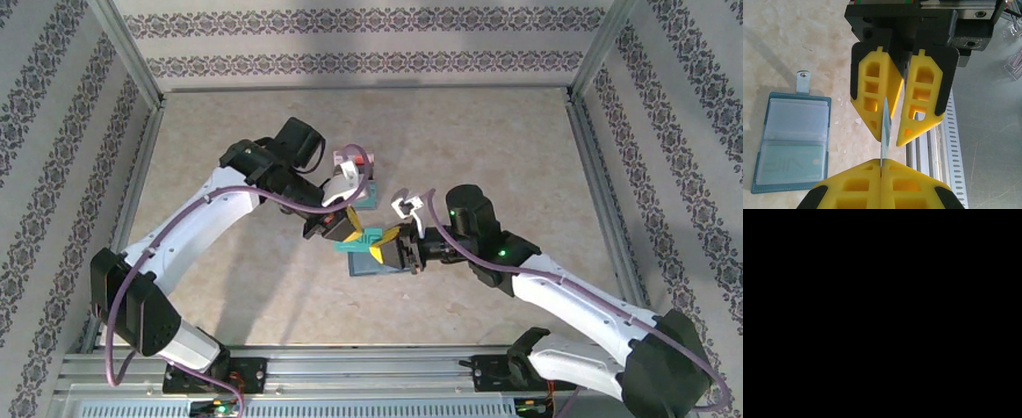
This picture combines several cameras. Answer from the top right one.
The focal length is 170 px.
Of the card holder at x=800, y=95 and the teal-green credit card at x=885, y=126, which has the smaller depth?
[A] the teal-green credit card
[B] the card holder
[A] the teal-green credit card

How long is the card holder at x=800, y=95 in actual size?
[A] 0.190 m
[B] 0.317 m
[A] 0.190 m

